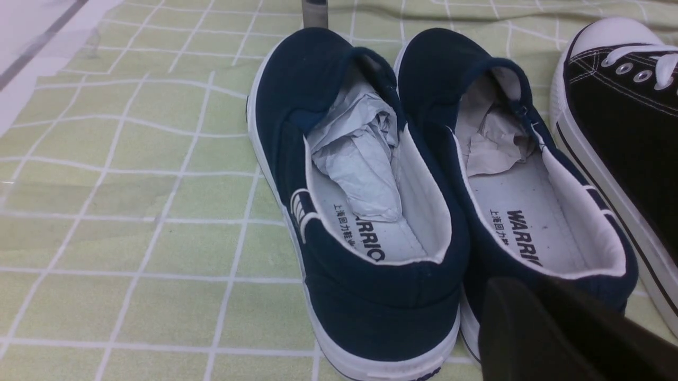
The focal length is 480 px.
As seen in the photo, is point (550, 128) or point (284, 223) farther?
point (550, 128)

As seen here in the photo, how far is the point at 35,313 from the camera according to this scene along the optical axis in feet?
0.791

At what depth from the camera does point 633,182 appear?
0.865 feet

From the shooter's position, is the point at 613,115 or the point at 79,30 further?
the point at 79,30

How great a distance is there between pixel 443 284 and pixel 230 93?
0.843 ft

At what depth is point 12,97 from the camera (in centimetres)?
37.0

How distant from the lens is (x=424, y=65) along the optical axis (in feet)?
0.994

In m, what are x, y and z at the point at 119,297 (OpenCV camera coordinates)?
(-0.114, 0.052, 0.247)

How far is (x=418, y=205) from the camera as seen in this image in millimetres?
236

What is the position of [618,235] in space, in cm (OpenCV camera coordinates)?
(10.8, 1.5, 18.7)

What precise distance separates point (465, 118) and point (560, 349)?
0.209 meters

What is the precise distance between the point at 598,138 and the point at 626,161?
1.14 inches

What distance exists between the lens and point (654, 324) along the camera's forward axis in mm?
237

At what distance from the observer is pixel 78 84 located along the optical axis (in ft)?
1.243

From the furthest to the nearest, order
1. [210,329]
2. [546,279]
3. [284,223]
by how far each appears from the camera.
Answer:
[284,223], [210,329], [546,279]

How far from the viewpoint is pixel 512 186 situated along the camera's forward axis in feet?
0.902

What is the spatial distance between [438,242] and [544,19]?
1.218 ft

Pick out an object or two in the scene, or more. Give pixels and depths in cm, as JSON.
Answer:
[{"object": "navy slip-ons", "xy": [371, 211], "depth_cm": 25.4}]
